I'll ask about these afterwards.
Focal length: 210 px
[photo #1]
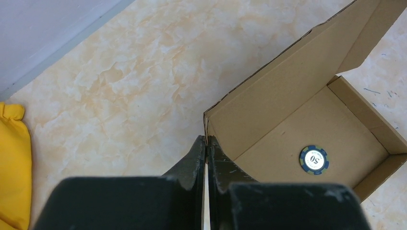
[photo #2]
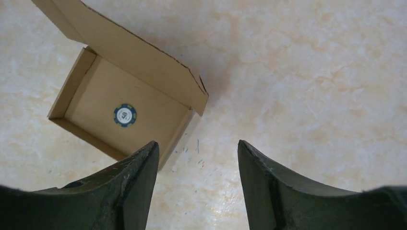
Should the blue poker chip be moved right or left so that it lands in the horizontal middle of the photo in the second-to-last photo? left
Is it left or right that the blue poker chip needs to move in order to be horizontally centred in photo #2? right
